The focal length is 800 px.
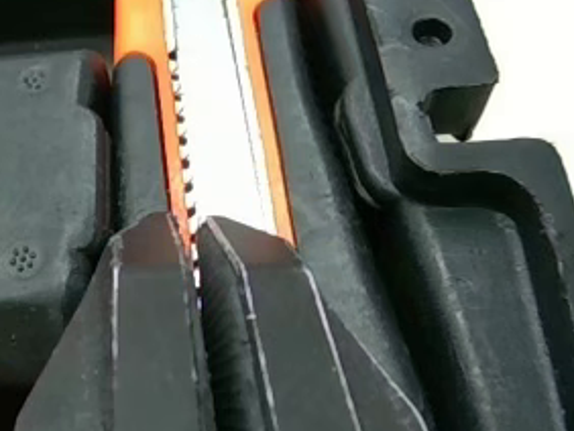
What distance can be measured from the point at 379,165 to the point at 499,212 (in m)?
0.015

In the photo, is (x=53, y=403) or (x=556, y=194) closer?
(x=53, y=403)

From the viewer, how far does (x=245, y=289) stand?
78mm

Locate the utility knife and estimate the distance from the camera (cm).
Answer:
(208, 80), 11.7 cm

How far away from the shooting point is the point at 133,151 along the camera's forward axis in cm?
10.9

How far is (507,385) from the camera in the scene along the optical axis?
0.090 m

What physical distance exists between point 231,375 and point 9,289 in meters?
0.035

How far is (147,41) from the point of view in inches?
4.71

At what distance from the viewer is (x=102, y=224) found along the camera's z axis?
0.325ft

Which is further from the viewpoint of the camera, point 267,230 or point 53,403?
point 267,230

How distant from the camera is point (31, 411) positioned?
0.205 feet

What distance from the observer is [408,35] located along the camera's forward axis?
0.108m

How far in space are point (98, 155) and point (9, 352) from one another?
0.093ft

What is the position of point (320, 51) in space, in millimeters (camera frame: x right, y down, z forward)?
(4, -24, 120)

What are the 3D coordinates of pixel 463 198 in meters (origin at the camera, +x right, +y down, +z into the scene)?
(0.020, -0.002, 0.101)

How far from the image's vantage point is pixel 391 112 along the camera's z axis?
0.102m

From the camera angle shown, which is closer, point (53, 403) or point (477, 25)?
point (53, 403)

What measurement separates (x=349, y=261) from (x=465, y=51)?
0.031 meters
